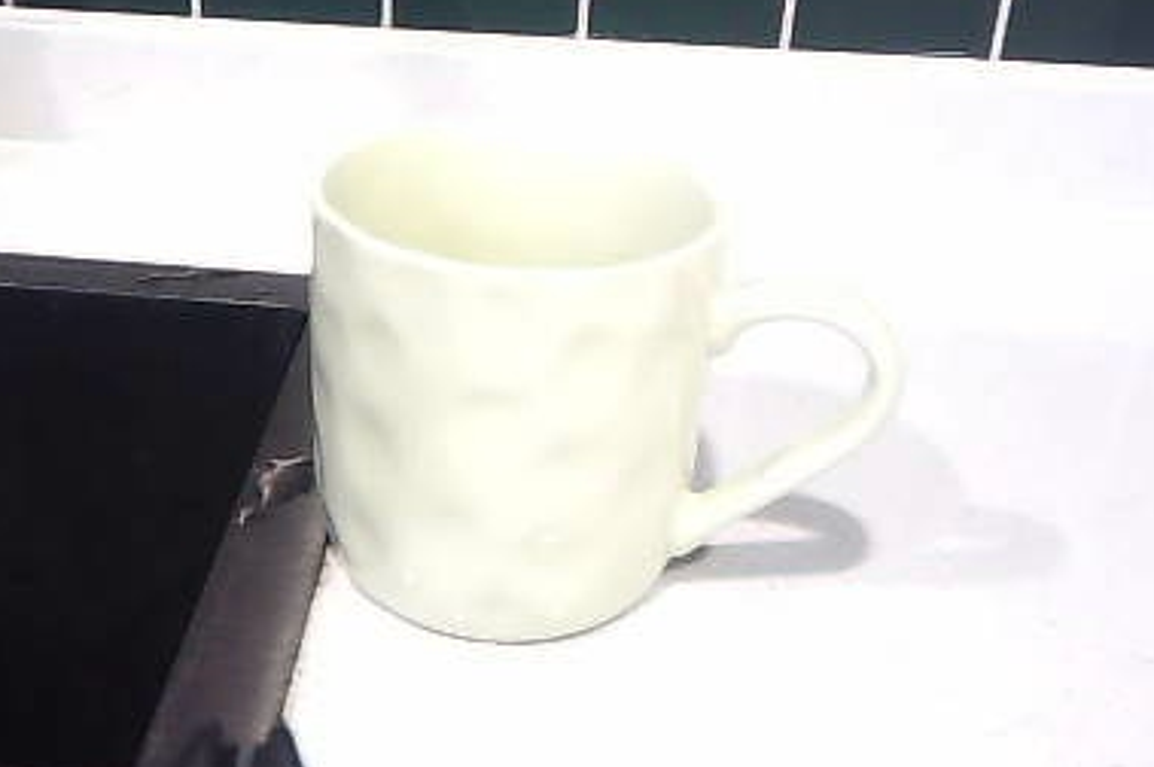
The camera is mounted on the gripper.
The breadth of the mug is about 12.2 centimeters.
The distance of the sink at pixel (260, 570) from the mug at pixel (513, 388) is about 8.5 centimeters.
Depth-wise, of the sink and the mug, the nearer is the mug.
